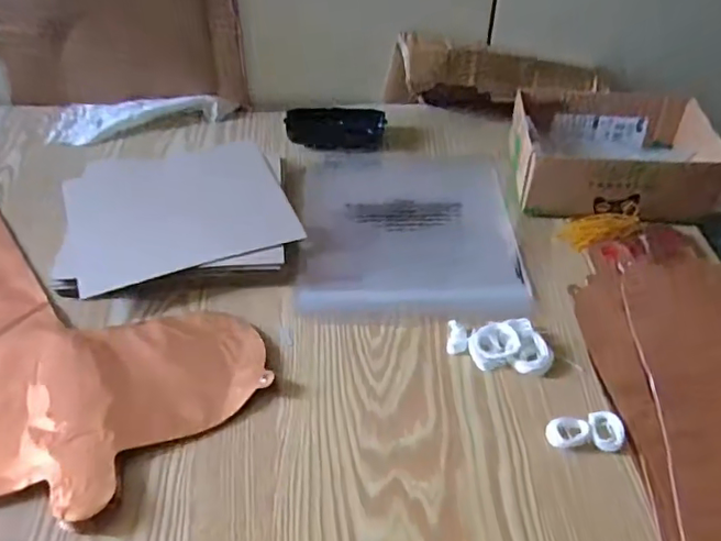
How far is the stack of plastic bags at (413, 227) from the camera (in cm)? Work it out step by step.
Endpoints: (296, 278), (528, 278)
Physical span ≈ 22.2 cm
Span in pixels = 528 − 296 = 232 px
Focal length ≈ 620 px
Depth = focal length × physical span ÷ span in pixels = 620 × 22.2 ÷ 232 = 59.3 cm
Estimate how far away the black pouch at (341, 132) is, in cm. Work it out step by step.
Endpoints: (285, 128), (384, 129)
Physical span ≈ 11.2 cm
Span in pixels = √((384 − 285)² + (129 − 128)²) = 99 px
Depth = focal length × physical span ÷ span in pixels = 620 × 11.2 ÷ 99 = 70.1 cm
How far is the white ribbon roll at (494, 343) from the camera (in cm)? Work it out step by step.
Endpoints: (471, 358), (517, 332)
Physical span ≈ 4.0 cm
Span in pixels = √((517 − 471)² + (358 − 332)²) = 53 px
Depth = focal length × physical span ÷ span in pixels = 620 × 4.0 ÷ 53 = 46.8 cm
